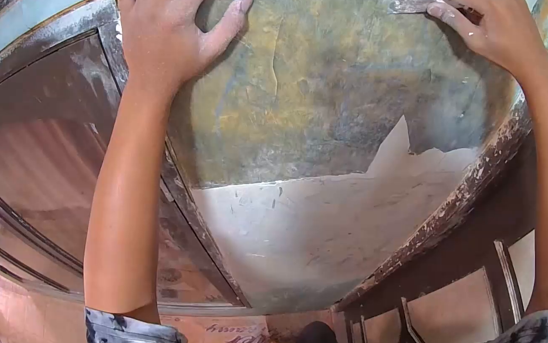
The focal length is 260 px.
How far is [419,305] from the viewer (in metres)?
0.780

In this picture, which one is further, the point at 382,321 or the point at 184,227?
the point at 382,321

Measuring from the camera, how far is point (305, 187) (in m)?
0.461

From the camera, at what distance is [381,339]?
3.389 feet

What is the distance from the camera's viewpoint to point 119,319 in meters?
0.186

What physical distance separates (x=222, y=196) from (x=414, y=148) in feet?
1.161

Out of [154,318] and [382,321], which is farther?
[382,321]

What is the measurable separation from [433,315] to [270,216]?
70.3 centimetres

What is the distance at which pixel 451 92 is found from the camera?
0.982 ft

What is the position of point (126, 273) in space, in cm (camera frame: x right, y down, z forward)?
(-14.2, 9.5, 20.3)

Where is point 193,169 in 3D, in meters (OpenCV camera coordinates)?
(-0.129, -0.004, 0.404)

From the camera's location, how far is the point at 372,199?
51.9 cm

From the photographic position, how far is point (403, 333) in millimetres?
853

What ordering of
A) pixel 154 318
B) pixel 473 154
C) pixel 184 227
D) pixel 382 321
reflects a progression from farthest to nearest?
pixel 382 321, pixel 184 227, pixel 473 154, pixel 154 318

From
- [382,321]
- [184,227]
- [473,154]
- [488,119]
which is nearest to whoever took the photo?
[488,119]

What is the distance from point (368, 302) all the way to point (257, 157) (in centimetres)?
135.8

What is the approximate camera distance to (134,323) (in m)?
0.193

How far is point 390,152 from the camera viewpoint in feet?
1.316

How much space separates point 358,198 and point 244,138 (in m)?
0.279

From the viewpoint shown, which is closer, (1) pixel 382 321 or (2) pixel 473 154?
(2) pixel 473 154

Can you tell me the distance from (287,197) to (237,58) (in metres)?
0.287

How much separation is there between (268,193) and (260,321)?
5.652 ft

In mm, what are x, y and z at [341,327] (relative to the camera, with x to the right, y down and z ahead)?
(513, 1200, 1690)
